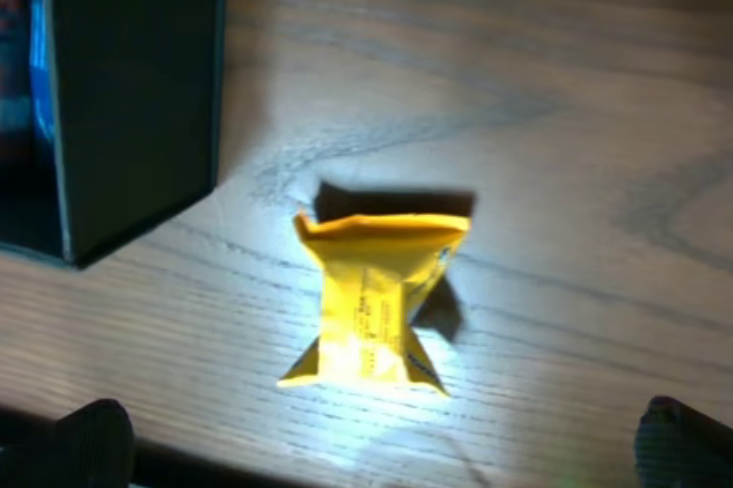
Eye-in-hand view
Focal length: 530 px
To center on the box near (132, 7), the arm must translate left.
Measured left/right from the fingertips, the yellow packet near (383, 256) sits 0.002 m right.
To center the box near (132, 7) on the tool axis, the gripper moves 0.066 m left and 0.071 m up.
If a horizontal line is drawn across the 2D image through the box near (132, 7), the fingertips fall below it.
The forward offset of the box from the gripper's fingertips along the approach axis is 0.084 m.
